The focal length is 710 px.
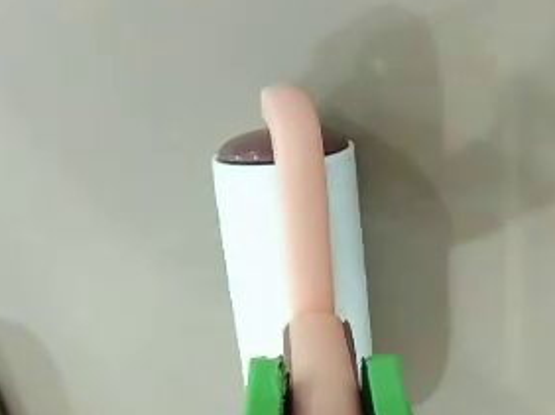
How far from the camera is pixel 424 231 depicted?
22.8 cm

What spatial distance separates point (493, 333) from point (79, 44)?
0.206 meters

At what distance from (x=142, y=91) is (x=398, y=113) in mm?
113

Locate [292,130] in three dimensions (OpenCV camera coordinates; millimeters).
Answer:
(4, -19, 178)

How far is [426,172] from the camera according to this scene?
223 mm

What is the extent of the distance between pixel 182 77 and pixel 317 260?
123 mm

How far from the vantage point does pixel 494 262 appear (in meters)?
0.217

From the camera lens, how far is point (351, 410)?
0.436 ft

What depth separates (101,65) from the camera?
29.5cm

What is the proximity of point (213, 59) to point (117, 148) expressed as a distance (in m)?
0.069

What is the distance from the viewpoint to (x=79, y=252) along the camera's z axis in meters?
0.338

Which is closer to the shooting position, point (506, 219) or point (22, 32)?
point (506, 219)

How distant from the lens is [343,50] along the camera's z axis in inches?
8.95

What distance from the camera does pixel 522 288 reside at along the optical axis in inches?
8.41

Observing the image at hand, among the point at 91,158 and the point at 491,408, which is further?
the point at 91,158

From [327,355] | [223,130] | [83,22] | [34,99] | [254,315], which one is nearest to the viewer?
[327,355]

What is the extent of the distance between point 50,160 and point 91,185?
3.1 centimetres

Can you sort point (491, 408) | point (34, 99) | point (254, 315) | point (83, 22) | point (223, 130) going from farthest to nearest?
1. point (34, 99)
2. point (83, 22)
3. point (223, 130)
4. point (491, 408)
5. point (254, 315)

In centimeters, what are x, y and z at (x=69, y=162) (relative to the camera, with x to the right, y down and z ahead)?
(-9.6, -2.1, 32.3)

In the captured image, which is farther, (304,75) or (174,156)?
(174,156)

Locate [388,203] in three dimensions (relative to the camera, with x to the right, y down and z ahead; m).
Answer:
(0.036, -0.001, 0.233)

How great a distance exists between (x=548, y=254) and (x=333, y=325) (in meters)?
0.082

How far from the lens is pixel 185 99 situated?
10.71 inches
